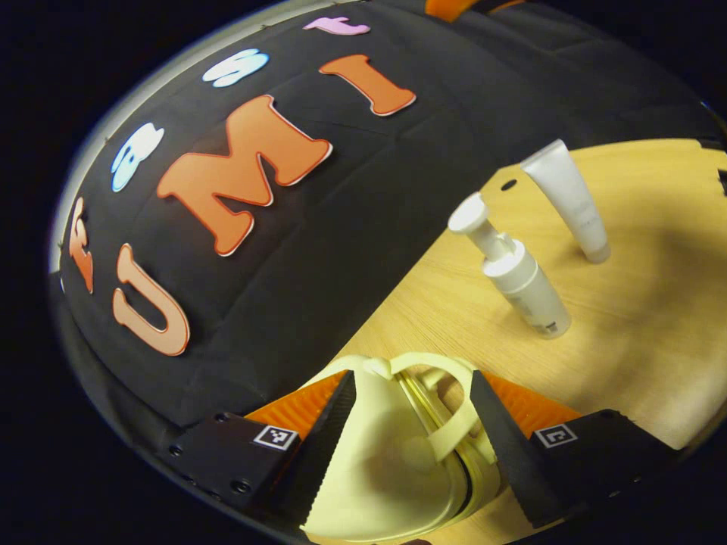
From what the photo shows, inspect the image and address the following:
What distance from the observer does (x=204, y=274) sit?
563 millimetres

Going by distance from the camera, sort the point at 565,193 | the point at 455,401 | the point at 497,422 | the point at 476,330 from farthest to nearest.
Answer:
the point at 476,330, the point at 455,401, the point at 565,193, the point at 497,422

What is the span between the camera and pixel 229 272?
0.582 m

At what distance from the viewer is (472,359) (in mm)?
321

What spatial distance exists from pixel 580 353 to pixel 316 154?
2.321 feet

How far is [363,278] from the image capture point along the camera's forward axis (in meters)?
0.689

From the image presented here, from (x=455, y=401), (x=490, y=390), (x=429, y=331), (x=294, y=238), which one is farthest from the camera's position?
(x=294, y=238)

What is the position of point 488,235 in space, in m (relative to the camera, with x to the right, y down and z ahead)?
(0.100, -0.035, 0.174)

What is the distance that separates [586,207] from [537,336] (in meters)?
0.202

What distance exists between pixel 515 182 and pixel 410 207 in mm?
352

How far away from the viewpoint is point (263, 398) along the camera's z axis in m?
0.685

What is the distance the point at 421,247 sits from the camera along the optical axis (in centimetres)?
71.3

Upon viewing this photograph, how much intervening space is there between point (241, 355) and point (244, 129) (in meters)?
0.727

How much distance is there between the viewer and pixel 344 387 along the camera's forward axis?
4.89 inches

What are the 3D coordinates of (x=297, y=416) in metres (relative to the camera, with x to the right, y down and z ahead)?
(-0.033, 0.072, 0.088)

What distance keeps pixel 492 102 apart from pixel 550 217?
0.523 m

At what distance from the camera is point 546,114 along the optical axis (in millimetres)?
348

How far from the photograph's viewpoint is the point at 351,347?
27.53 inches

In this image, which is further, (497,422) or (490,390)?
(490,390)

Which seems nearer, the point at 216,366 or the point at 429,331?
the point at 429,331

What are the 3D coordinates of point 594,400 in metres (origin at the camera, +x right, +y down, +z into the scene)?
(0.222, 0.150, 0.123)

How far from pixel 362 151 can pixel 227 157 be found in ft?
1.232
